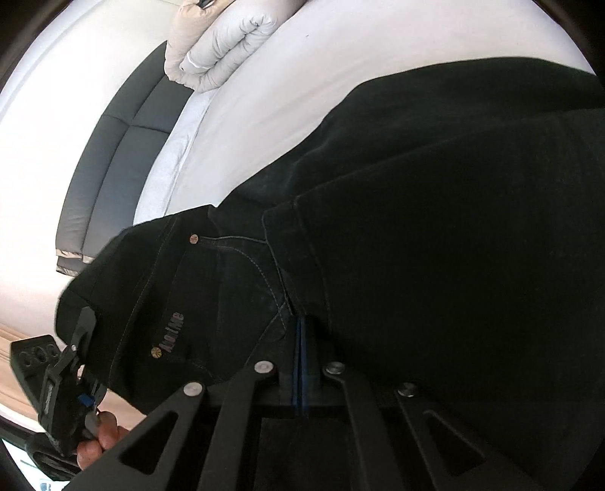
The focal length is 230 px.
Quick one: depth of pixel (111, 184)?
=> 946 mm
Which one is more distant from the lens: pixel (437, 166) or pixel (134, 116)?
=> pixel (134, 116)
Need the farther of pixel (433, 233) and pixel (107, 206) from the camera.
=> pixel (107, 206)
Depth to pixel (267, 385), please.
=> 74 mm
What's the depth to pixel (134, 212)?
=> 1036 mm
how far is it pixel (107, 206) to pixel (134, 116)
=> 603 mm
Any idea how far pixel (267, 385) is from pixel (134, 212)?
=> 1379 mm
